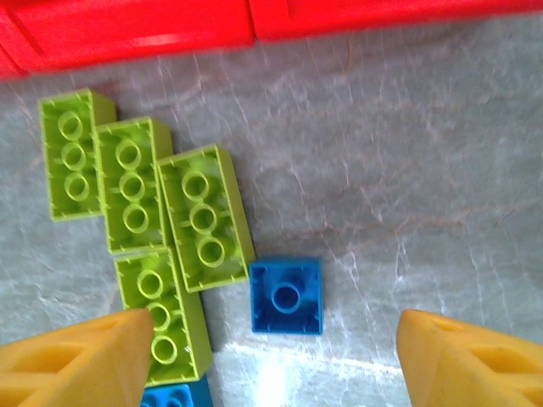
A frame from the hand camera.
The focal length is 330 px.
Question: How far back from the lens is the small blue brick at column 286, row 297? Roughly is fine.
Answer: It's roughly 154 millimetres from the lens.

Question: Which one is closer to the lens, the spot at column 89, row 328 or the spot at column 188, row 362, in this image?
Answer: That would be the spot at column 89, row 328.

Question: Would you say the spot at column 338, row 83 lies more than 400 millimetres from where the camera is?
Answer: nope

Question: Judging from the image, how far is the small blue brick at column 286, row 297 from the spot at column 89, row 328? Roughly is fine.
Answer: It comes to 92 millimetres.

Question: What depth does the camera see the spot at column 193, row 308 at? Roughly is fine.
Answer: The camera is 164 millimetres from the spot at column 193, row 308.

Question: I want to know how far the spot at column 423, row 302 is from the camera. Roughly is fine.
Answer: Estimated at 157 millimetres.

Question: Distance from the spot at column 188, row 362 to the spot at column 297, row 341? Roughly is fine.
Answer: Best guess: 55 millimetres.

